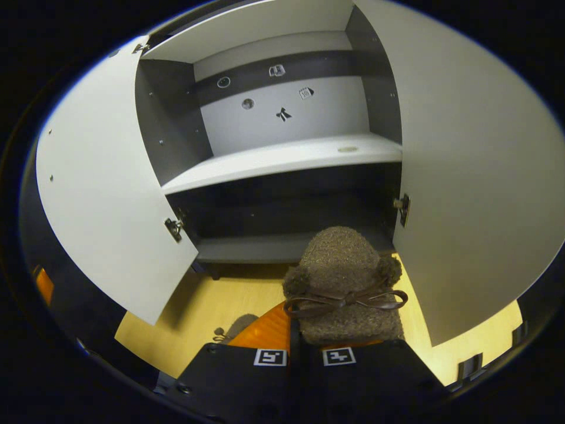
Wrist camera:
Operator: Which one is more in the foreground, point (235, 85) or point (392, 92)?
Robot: point (392, 92)
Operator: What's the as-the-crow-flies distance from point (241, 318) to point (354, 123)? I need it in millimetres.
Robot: 625
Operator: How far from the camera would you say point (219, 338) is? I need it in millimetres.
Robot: 292
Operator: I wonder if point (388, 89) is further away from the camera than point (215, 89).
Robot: nope
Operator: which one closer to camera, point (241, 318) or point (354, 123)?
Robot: point (241, 318)
